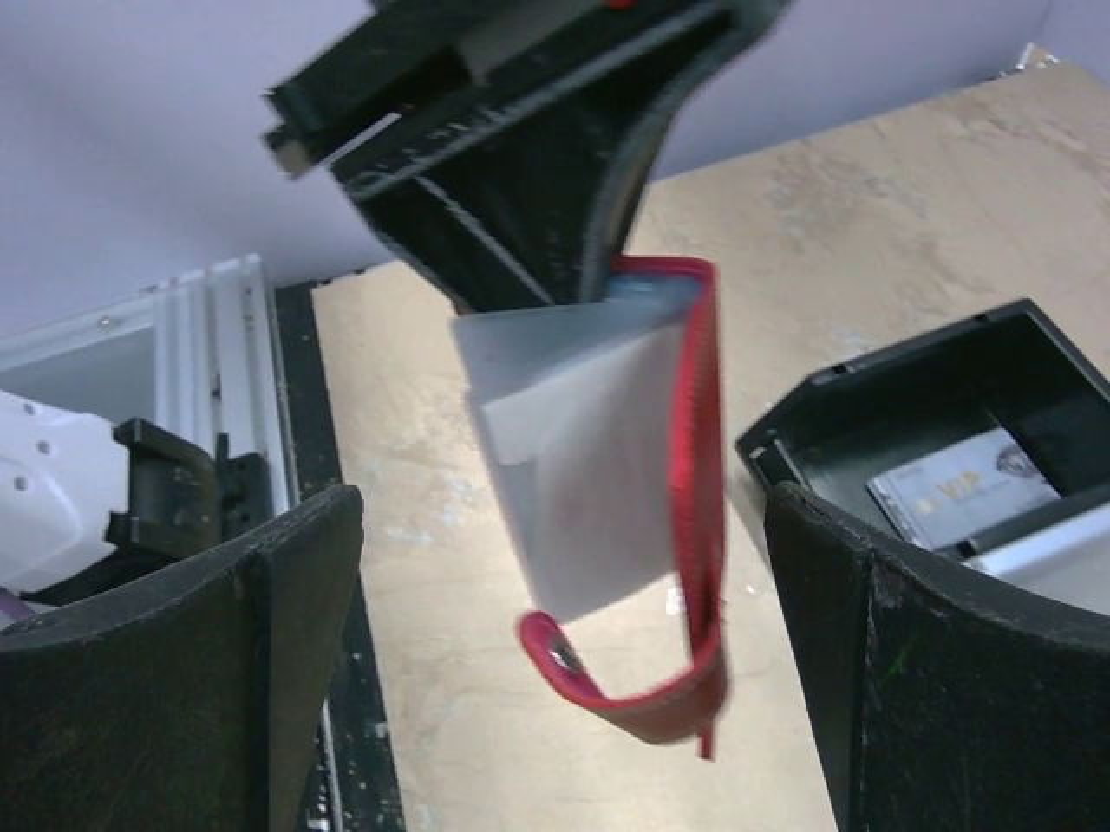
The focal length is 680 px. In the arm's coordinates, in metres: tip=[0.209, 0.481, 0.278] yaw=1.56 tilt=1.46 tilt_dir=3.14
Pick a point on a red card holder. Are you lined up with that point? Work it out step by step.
Red card holder: at (680, 709)
Going straight down, the gripper lands at: (575, 559)
Offset right in the picture ≈ 0.022 m
Offset up in the picture ≈ -0.043 m
Picture right, in the arm's axes = (cos(yaw), sin(yaw)) = (cos(1.56), sin(1.56)) = (0.011, 1.000)
Picture up, in the arm's axes = (-sin(yaw), cos(yaw)) = (-1.000, 0.011)
Move = offset right · picture right + offset up · picture up = 0.022 · (0.011, 1.000) + (-0.043) · (-1.000, 0.011) = (0.043, 0.022) m
Target = tip + move = (0.209, 0.481) + (0.043, 0.022) = (0.252, 0.503) m
Distance to move = √(0.043² + 0.022²) = 0.048 m
Lined up (within 0.02 m)? 0.048 ≥ 0.02, so no
